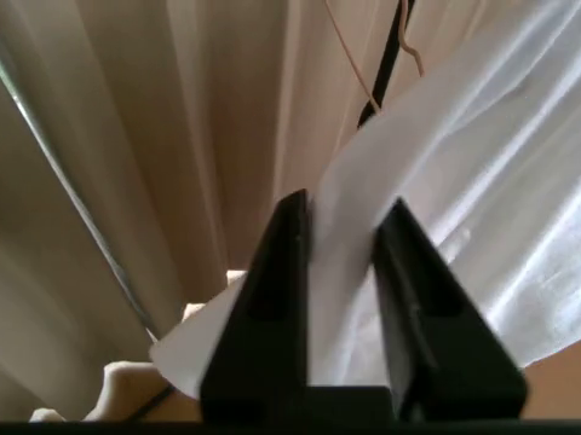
Is the separation between the surface at (56, 115) and the camera under 20 centimetres? Yes or no? no
Quick check: how far is the surface at (56, 115) from the surface at (182, 92)? (Unit: centimetres) Leave out the unit. 17.0
How far back from the lens is the surface at (182, 92)? (Unit: centimetres) Leave out the unit. 57.7
When you look at this photo, can you tell me which of the two, the surface at (52, 308) or the surface at (81, 120), is positioned farther away from the camera that took it? surface at (52, 308)
